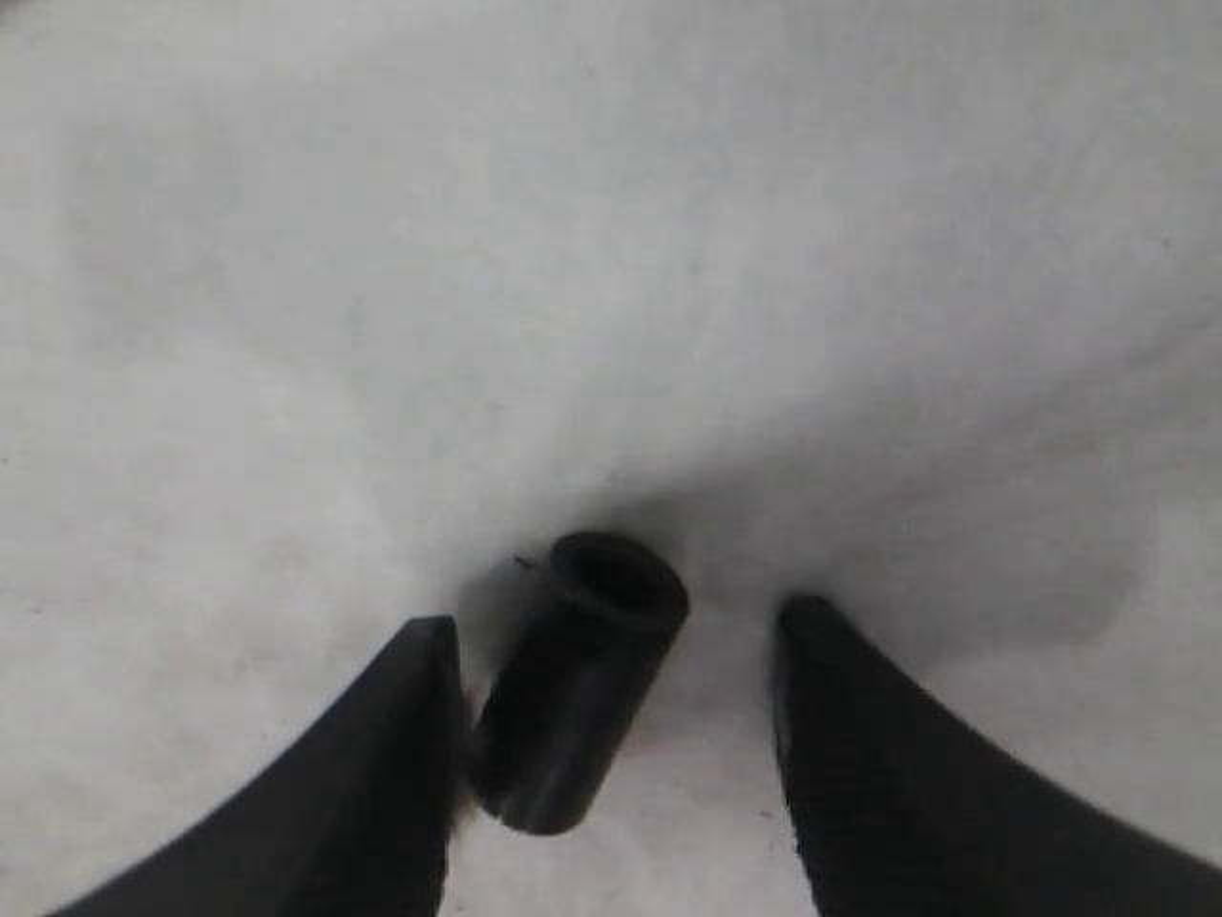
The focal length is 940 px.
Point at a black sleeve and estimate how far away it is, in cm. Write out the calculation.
Location: (573, 707)
Edges: (500, 819), (638, 542)
Span in the image = √((638 - 500)² + (819 - 542)²) = 309 px
Real span ≈ 3.8 cm
Distance = focal length × real span / span in the image = 940 × 3.8 / 309 = 11.6 cm
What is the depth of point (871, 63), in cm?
10.6
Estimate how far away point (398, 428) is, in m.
0.13
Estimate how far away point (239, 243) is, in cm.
12.1
